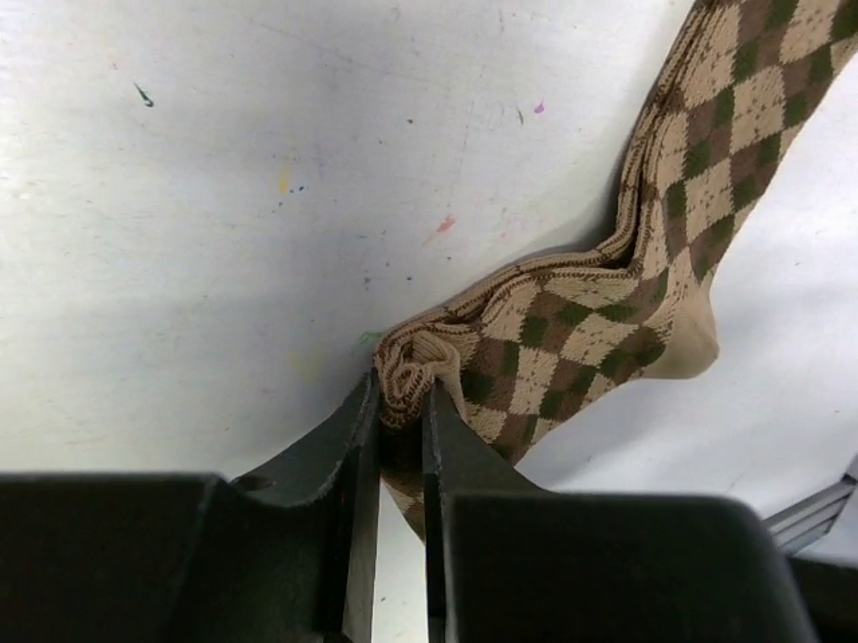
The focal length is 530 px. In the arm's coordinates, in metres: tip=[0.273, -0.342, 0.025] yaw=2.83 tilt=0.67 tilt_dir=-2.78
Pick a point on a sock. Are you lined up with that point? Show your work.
Sock: at (546, 335)
Going straight down, the gripper lands at: (406, 387)
Offset right in the image ≈ 0.054 m
Offset up in the image ≈ 0.001 m
Image right, in the arm's axes = (cos(yaw), sin(yaw)) = (cos(2.83), sin(2.83)) = (-0.952, 0.307)
Image up, in the arm's axes = (-sin(yaw), cos(yaw)) = (-0.307, -0.952)
Move = offset right × image right + offset up × image up = 0.054 × (-0.952, 0.307) + 0.001 × (-0.307, -0.952) = (-0.052, 0.016) m
Target = tip + move = (0.273, -0.342) + (-0.052, 0.016) = (0.221, -0.326) m
Length of the move = √((-0.052)² + 0.016²) = 0.054 m
Lined up (within 0.02 m)? 0.054 ≥ 0.02, so no
